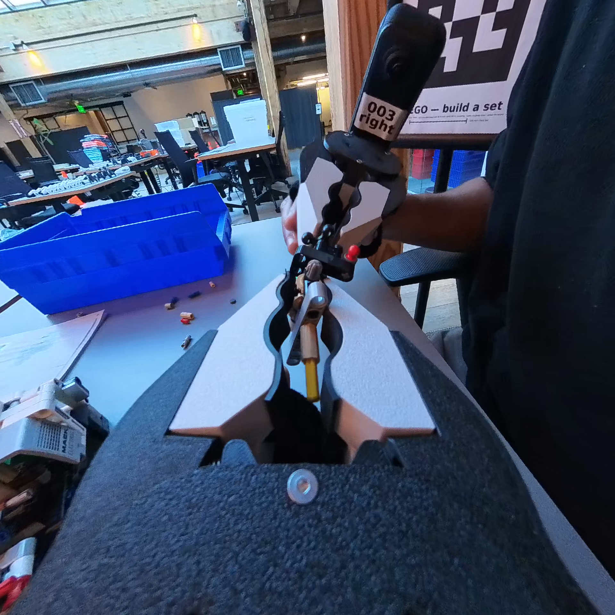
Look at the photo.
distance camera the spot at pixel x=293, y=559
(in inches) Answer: 1.6 in.
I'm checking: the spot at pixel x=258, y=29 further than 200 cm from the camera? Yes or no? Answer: Yes.
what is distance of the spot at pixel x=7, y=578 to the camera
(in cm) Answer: 11.2 cm.
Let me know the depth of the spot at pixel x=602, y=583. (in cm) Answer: 11.2 cm.
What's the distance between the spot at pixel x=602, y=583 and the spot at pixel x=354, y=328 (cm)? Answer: 15.8 cm.
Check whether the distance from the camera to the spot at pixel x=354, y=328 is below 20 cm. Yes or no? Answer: Yes.
